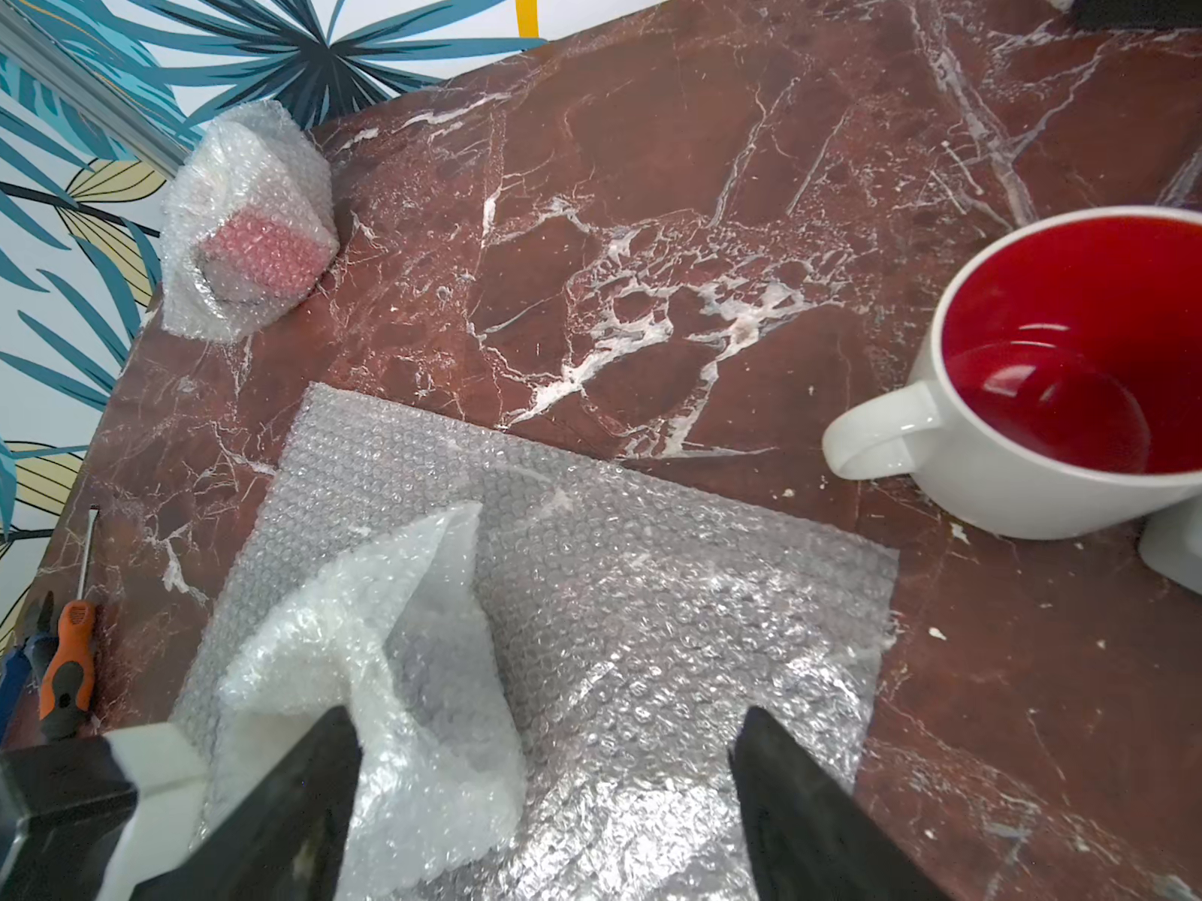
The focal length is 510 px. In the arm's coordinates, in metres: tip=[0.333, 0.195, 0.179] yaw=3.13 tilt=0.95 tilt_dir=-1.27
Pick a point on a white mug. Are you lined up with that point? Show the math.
White mug: pixel (1087, 399)
Going straight down, the gripper lands at: (688, 708)
Error right in the picture ≈ 0.173 m
Error up in the picture ≈ 0.108 m
Picture right, in the arm's axes = (cos(yaw), sin(yaw)) = (cos(3.13), sin(3.13)) = (-1.000, 0.012)
Picture up, in the arm's axes = (-sin(yaw), cos(yaw)) = (-0.012, -1.000)
Move = error right × picture right + error up × picture up = 0.173 × (-1.000, 0.012) + 0.108 × (-0.012, -1.000) = (-0.174, -0.106) m
Target = tip + move = (0.333, 0.195) + (-0.174, -0.106) = (0.159, 0.089) m
Distance to move = √((-0.174)² + (-0.106)²) = 0.204 m
Lined up (within 0.02 m)? 0.204 ≥ 0.02, so no
